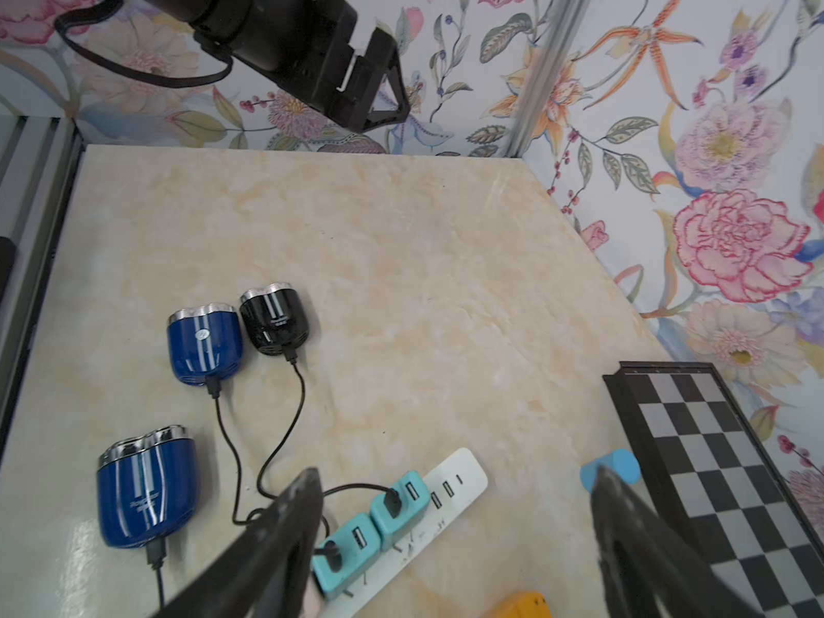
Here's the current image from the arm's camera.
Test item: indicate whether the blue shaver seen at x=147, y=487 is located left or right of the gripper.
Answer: left
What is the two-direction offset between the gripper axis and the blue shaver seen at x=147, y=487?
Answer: left by 21.9 cm and down by 13.4 cm
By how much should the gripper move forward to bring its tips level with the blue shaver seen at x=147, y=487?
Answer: 9.7 cm
